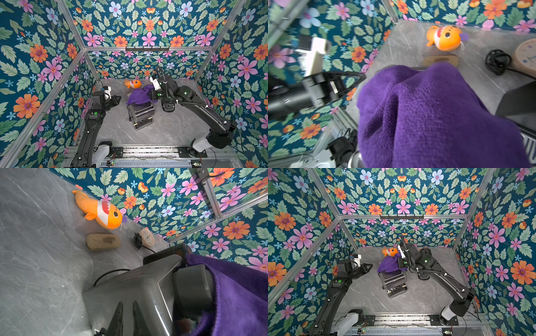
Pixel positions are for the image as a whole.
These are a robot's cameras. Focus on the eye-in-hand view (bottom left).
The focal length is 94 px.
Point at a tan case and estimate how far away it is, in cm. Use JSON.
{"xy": [104, 242], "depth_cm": 38.0}
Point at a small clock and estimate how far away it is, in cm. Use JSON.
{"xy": [146, 238], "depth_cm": 61.6}
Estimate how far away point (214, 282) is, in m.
0.124
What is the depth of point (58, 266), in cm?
28.6
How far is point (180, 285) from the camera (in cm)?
14.1
